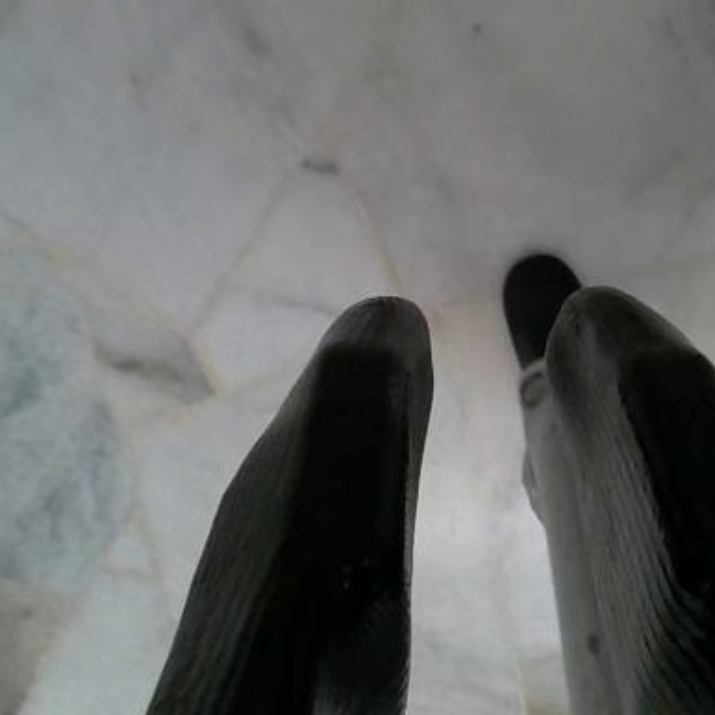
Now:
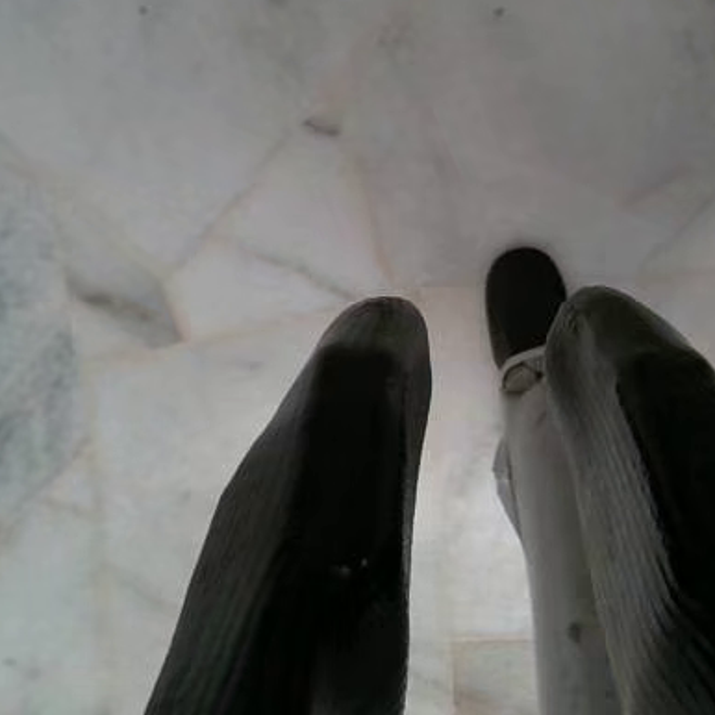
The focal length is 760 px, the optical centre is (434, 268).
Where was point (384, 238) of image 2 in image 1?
[396, 265]
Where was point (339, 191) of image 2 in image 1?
[346, 226]
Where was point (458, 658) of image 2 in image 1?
[527, 675]
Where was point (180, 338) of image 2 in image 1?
[212, 391]
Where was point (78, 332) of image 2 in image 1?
[113, 399]
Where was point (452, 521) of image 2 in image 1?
[503, 537]
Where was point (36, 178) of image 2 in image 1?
[54, 256]
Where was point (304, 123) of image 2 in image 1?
[303, 164]
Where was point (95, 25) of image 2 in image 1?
[90, 100]
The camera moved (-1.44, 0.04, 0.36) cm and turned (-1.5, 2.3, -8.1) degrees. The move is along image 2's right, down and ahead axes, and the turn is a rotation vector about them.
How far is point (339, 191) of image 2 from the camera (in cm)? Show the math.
Same point in image 1: (346, 226)
Lens distortion: small
Corrected for the turn = (346, 226) rotated by (1.5, -2.3, 8.1) degrees = (323, 192)
Parallax in x = 323 - 339 = -16 px
Pixels from centre = 323 - 434 = -111 px
Depth = (focal length * move right - pixels from centre * move ahead) / parallax = (760 * (-1.44) - (-111) * 0.36) / (-16) = (-1094.4 - (-39.96)) / (-16) = -1054.44 / (-16) = 65.9 cm
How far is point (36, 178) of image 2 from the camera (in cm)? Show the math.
Same point in image 1: (54, 256)
Lens distortion: small
Corrected for the turn = (54, 256) rotated by (1.5, -2.3, 8.1) degrees = (22, 179)
Parallax in x = 22 - 36 = -14 px
Pixels from centre = 22 - 434 = -412 px
Depth = (focal length * move right - pixels from centre * move ahead) / parallax = (760 * (-1.44) - (-412) * 0.36) / (-14) = (-1094.4 - (-148.32)) / (-14) = -946.08 / (-14) = 67.6 cm
